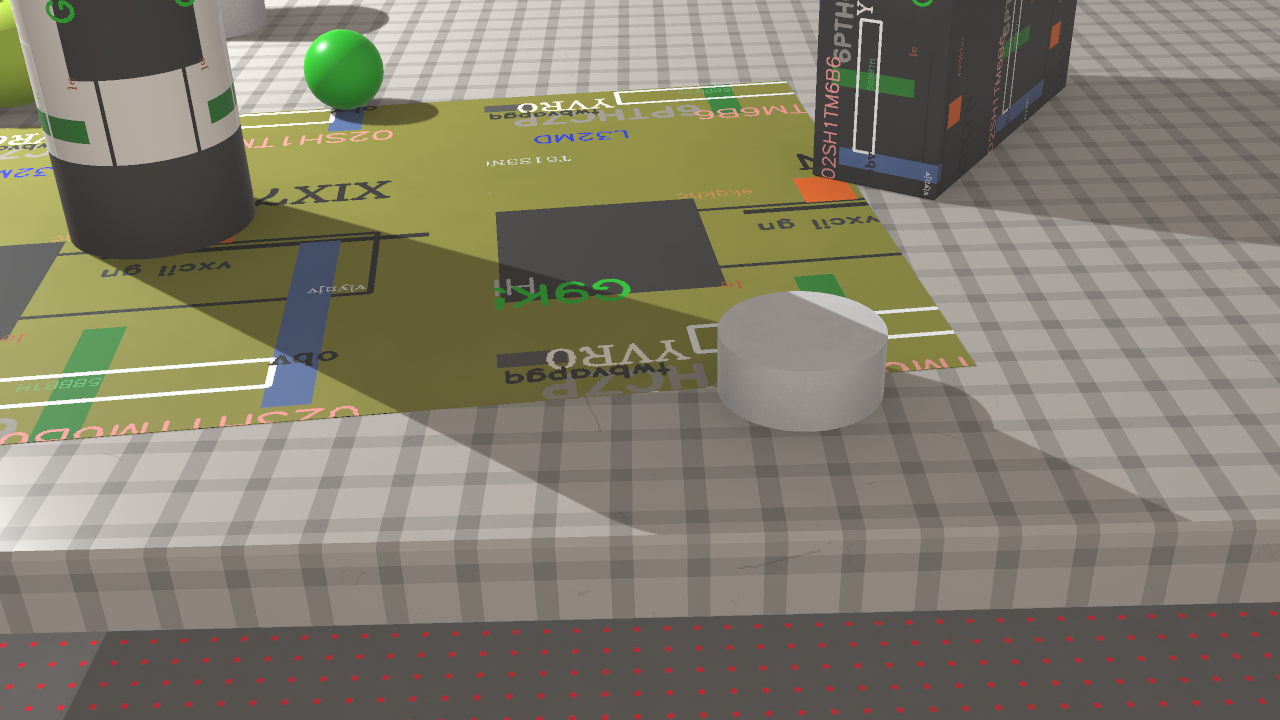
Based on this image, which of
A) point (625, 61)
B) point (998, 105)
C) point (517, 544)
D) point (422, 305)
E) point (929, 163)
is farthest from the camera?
point (625, 61)

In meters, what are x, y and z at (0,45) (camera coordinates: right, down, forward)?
(-0.320, -0.157, 0.680)

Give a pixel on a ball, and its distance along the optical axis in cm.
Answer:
(343,69), 67.2 cm

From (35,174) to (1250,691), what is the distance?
1403mm

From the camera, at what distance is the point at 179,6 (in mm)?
512

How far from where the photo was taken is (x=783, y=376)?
16.28 inches

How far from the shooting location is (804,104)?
0.688m

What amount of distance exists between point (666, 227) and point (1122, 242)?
0.181 meters

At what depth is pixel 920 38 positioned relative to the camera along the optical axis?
54.9 centimetres

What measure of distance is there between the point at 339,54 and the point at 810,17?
0.301 metres

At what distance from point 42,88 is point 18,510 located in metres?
0.197

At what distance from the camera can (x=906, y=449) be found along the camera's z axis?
413mm

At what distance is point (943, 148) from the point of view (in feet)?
1.865

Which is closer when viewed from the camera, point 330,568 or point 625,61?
point 330,568

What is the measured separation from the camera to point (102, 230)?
0.541 m

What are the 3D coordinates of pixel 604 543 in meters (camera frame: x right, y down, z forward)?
(-0.010, 0.051, 0.379)

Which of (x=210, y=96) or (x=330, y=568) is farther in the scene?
(x=210, y=96)

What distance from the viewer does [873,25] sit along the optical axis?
557 millimetres
